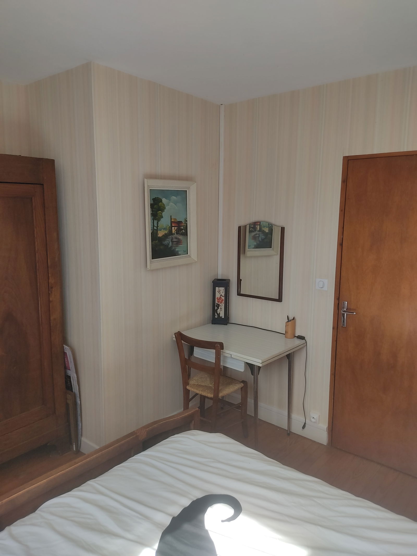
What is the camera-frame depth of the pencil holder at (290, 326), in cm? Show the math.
Edges: (293, 317), (292, 338)
Physical size parallel to the image plane ≈ 15.6 cm
Size in the image = √((293 - 292)² + (338 - 317)²) = 21 px
Focal length ≈ 420 px
Depth = focal length · physical size / size in the image = 420 · 15.6 / 21 = 312.0 cm
